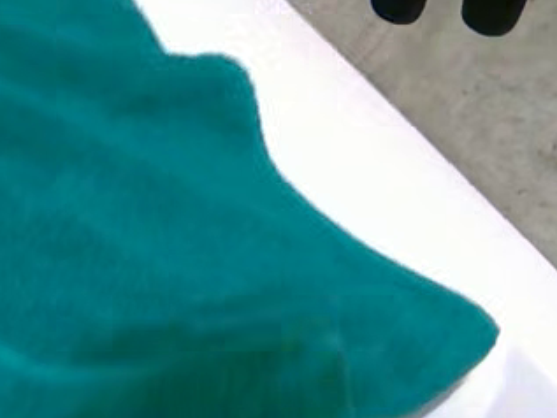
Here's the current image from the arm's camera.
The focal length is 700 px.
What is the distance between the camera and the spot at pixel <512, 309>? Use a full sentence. Judging by eye, the spot at pixel <512, 309> is 20.1 in from the camera.
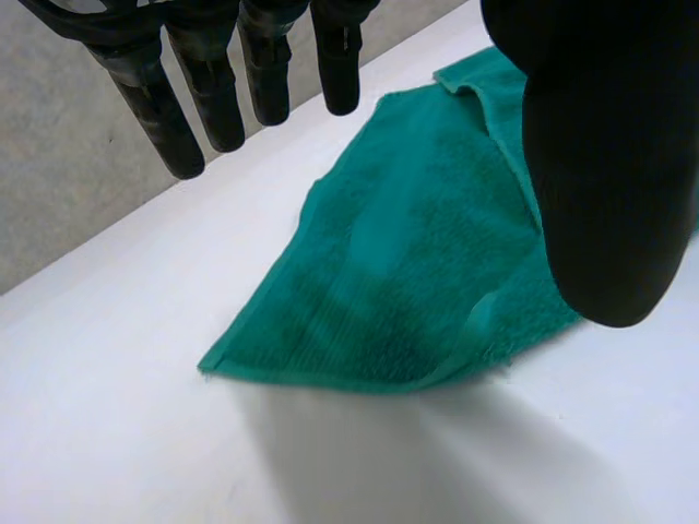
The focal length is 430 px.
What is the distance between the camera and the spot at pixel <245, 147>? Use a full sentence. Judging by eye, the spot at pixel <245, 147> is 26.2 in from the camera.
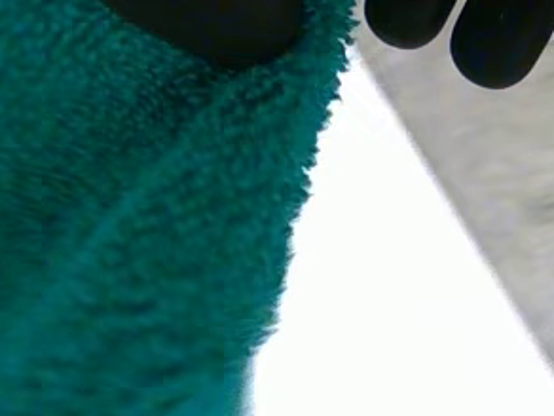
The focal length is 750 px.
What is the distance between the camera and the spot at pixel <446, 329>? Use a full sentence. Judging by eye, the spot at pixel <446, 329> is 20.7 in from the camera.
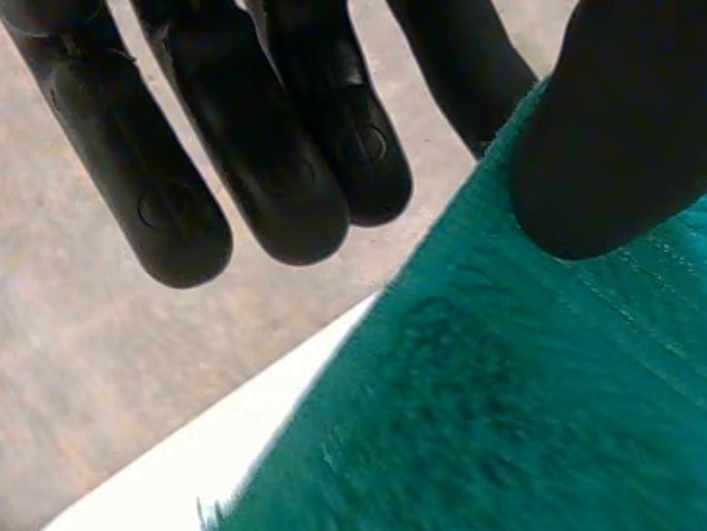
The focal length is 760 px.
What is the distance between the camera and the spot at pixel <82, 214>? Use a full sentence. Judging by eye, the spot at pixel <82, 214> is 23.7 in from the camera.
